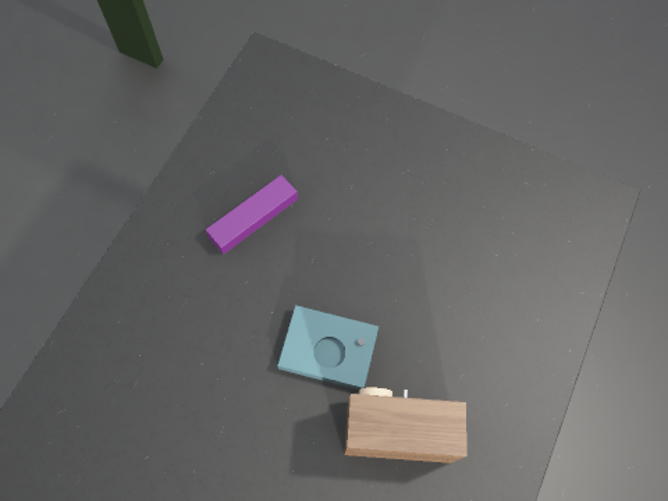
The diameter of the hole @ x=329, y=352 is 5 centimetres.
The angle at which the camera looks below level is 68 degrees.
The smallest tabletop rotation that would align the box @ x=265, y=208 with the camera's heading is 47 degrees.
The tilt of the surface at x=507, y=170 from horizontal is 0 degrees.
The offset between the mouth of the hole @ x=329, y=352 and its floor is 1 centimetre.
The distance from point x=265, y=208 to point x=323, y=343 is 26 centimetres.
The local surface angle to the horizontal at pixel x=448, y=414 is 0 degrees.
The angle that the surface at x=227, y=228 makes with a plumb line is 90 degrees.
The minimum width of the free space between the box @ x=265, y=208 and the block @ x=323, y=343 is 16 centimetres.
